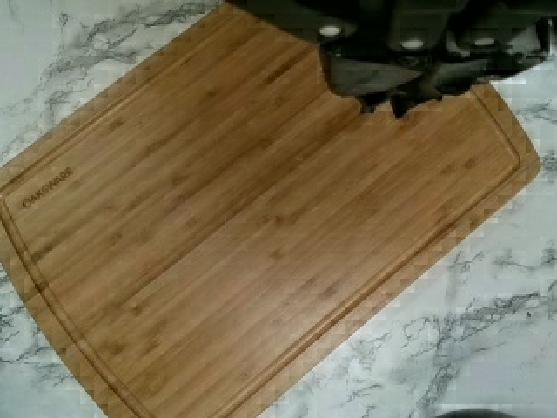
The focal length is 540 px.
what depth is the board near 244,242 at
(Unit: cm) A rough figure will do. 45 cm
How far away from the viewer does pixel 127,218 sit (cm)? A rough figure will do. 45 cm
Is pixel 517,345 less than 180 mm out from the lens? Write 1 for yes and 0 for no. 0
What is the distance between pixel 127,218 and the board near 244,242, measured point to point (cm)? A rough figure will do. 10 cm
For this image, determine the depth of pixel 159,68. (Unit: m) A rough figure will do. 0.48 m
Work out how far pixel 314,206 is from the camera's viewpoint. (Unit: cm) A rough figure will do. 45 cm
